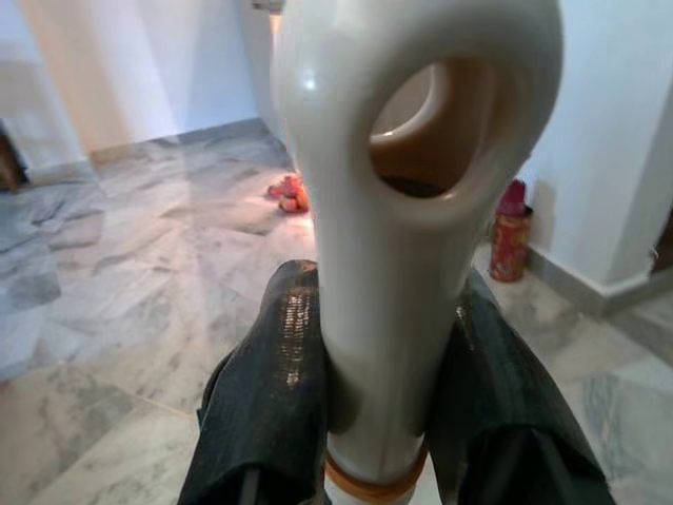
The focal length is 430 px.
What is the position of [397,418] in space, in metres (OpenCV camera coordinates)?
(0.010, 0.028, 0.072)

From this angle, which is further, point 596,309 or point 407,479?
point 596,309

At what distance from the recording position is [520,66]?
61 millimetres

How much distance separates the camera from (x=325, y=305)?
63 mm

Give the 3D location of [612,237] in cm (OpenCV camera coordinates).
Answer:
(66.9, -3.6, 102.8)

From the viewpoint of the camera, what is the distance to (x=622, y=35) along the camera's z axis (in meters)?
0.89

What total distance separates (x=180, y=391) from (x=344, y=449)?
43.80 inches

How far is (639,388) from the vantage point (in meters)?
0.95

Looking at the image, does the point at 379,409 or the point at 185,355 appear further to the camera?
the point at 185,355

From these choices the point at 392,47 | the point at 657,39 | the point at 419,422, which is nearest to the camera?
the point at 392,47

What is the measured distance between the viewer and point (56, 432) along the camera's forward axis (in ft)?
3.32

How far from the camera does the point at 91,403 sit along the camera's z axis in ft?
3.53

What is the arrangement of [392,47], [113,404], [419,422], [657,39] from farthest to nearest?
[113,404], [657,39], [419,422], [392,47]

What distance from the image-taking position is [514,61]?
60 millimetres

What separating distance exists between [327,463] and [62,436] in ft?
3.88

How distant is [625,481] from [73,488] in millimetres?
1107

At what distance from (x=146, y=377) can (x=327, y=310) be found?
121.5 cm

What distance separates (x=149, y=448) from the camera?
0.95 meters

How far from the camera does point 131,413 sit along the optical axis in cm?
103.5

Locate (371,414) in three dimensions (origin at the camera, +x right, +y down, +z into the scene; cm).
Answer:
(0.6, 2.6, 7.0)

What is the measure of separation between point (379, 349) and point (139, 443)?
1093mm

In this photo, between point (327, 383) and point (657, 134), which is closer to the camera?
point (327, 383)

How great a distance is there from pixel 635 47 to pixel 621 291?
0.58 m
